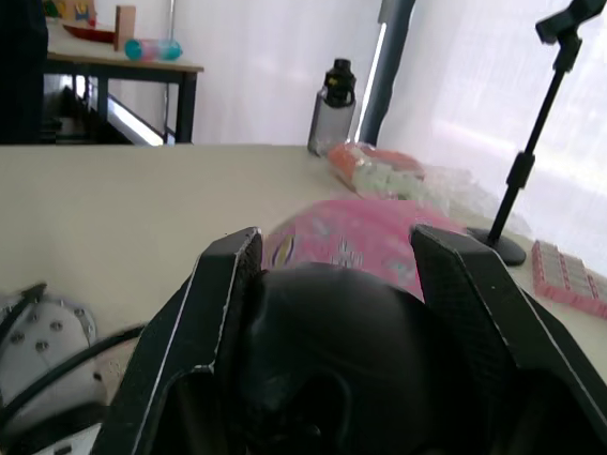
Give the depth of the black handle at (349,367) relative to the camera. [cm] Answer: Around 6.2cm
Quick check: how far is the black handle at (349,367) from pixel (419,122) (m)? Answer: Around 1.045m
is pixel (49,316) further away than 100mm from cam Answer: Yep
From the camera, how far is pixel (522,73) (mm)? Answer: Around 821mm
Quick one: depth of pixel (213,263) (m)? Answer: Around 0.073m
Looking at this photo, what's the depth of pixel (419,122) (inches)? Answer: Around 40.4in
